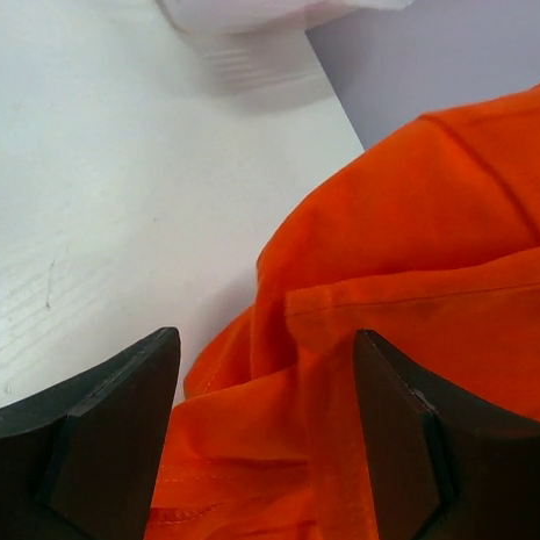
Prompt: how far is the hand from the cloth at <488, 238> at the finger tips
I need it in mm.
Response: 74

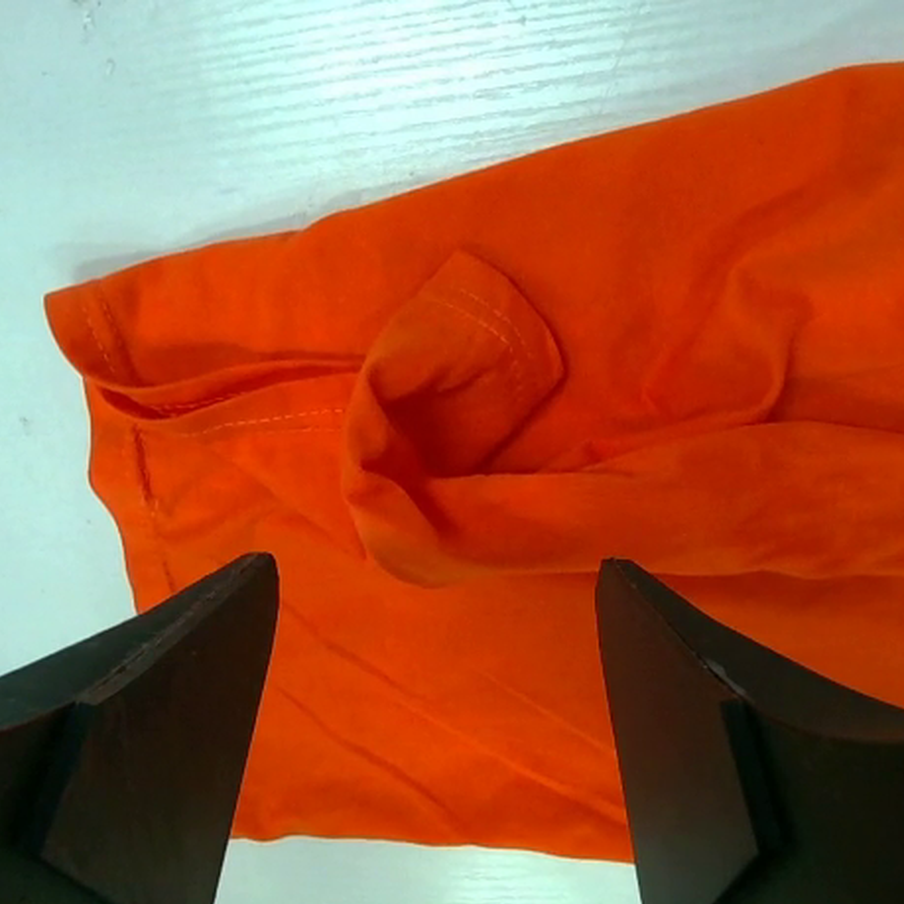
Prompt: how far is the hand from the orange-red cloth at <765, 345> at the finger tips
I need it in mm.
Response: 108

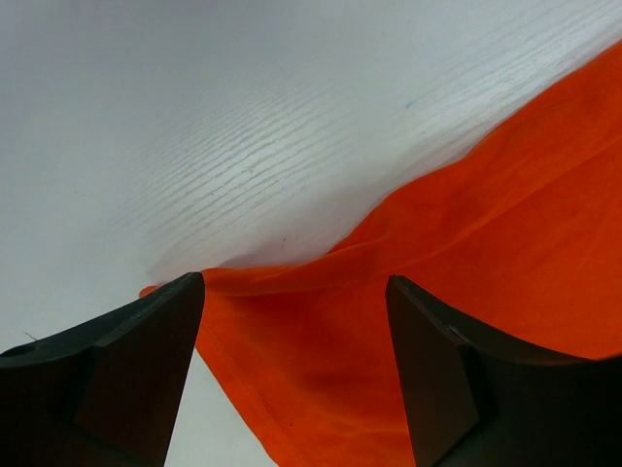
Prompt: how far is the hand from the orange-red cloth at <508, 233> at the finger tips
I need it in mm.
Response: 107

